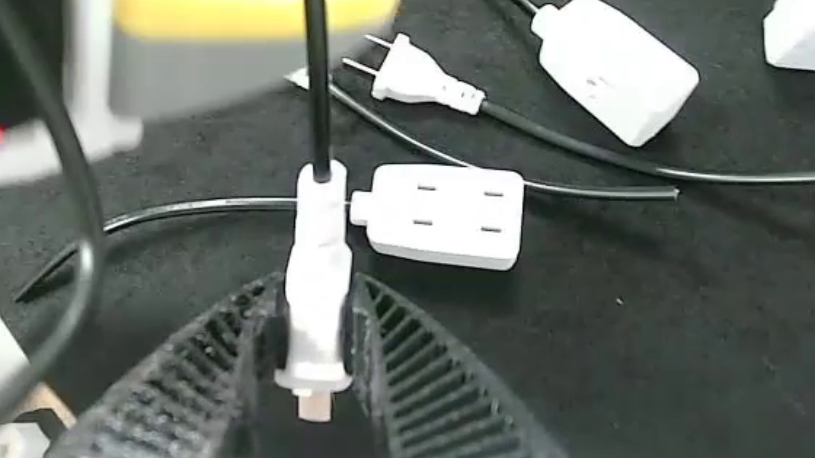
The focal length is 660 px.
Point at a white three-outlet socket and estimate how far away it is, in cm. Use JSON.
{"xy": [443, 215], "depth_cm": 21.1}
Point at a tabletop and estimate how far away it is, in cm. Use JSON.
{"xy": [708, 362], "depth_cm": 20.9}
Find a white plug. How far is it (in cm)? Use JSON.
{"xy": [317, 253], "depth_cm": 12.7}
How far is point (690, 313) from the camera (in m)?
0.21
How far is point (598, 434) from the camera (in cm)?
20.7
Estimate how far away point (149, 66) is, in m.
0.12
